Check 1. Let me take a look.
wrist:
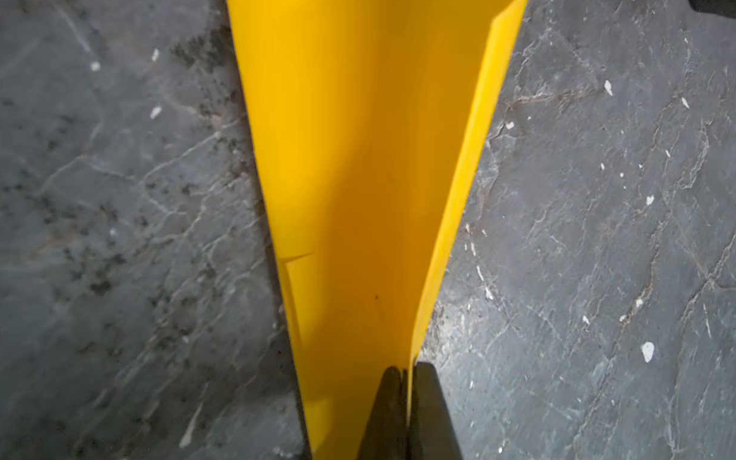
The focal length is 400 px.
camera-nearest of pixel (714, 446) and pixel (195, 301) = pixel (195, 301)
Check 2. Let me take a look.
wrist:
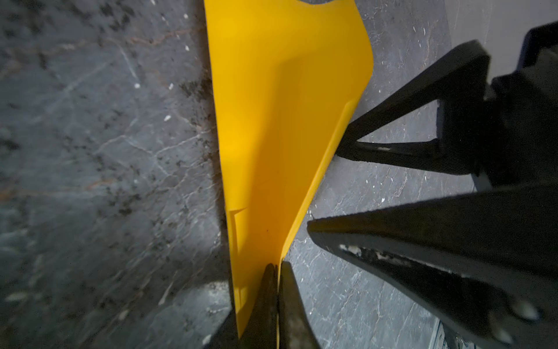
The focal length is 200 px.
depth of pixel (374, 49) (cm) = 18
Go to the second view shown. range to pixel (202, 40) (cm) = 8
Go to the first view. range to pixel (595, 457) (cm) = 14
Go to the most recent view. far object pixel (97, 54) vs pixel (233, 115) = pixel (233, 115)
